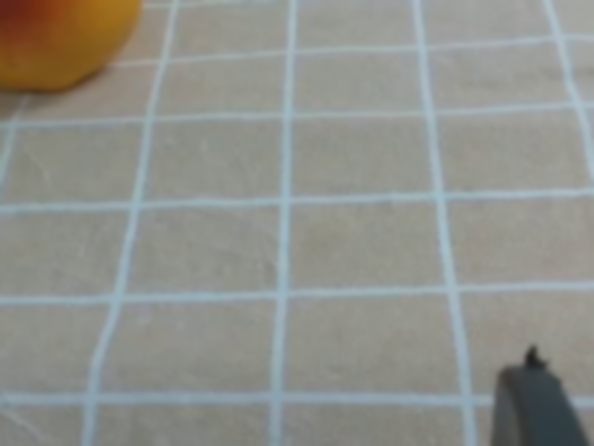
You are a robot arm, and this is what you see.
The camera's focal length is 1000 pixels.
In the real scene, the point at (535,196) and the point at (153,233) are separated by 11.7 centimeters, point to point.
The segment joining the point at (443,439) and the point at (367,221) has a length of 7.8 centimeters.
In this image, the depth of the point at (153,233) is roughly 30.5 centimeters.
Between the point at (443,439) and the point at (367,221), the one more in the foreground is the point at (443,439).
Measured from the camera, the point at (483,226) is 30.1 centimeters away.
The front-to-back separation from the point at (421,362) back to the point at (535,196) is 4.2 centimeters.
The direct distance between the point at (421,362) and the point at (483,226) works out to 5.4 centimeters.
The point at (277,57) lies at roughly 36.5 centimeters from the camera.
